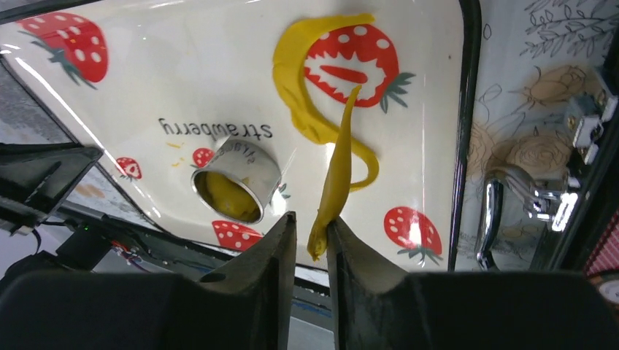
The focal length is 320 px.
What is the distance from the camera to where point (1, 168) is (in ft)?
0.93

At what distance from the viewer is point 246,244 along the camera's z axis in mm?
366

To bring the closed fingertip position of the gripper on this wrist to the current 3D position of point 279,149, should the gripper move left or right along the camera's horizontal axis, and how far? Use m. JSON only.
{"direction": "left", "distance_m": 0.023}

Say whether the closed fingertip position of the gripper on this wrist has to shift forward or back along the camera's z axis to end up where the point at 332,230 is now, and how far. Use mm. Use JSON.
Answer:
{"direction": "back", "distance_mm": 24}

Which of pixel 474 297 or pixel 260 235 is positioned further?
pixel 260 235

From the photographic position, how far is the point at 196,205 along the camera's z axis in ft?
1.13

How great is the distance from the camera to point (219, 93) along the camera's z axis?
0.692ft

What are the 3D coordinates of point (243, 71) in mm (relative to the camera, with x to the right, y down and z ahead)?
(-42, -65, 190)

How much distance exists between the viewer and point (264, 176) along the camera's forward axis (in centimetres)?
23.0

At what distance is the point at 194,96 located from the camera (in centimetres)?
22.2

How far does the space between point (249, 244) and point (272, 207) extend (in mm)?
97

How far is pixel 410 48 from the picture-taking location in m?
0.15

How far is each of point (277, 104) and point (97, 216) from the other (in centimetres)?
47.4

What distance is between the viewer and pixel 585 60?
4.98 inches

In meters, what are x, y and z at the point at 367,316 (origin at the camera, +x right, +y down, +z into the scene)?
(0.011, 0.027, 0.061)

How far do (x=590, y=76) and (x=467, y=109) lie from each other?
0.05 m

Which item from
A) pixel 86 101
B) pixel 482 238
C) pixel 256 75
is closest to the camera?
pixel 256 75

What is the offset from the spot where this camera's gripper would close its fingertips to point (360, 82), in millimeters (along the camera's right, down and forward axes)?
(26, -69, 17)

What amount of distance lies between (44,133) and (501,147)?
1.509 feet

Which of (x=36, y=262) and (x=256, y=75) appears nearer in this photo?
(x=256, y=75)

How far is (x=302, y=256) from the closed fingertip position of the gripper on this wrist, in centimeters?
19.2

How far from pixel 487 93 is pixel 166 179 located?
29.6 cm

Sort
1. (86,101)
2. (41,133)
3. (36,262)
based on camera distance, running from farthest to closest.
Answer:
(36,262) → (41,133) → (86,101)

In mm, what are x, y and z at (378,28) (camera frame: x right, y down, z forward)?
(30, -69, 145)

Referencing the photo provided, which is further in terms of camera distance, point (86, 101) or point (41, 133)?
point (41, 133)

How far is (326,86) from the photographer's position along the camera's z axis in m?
0.18

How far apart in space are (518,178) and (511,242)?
0.08 metres
